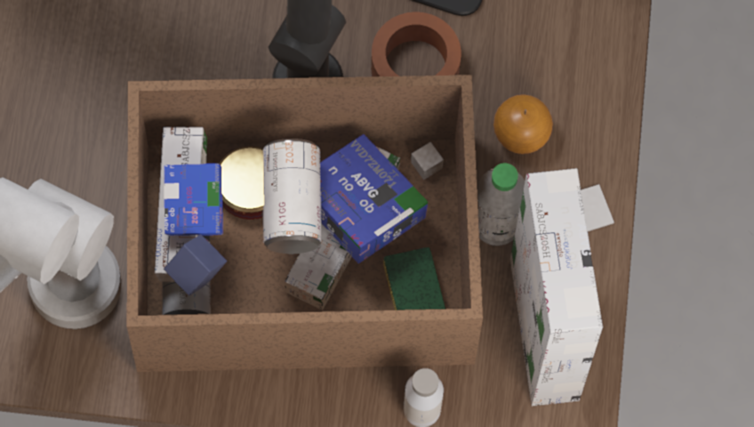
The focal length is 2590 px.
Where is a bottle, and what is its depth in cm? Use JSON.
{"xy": [499, 204], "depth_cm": 302.2}
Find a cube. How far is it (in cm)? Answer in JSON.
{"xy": [195, 264], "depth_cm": 295.6}
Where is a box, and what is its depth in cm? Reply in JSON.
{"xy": [555, 287], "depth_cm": 281.9}
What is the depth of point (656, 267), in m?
3.937
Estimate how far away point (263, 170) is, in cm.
301.6
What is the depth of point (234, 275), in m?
3.109
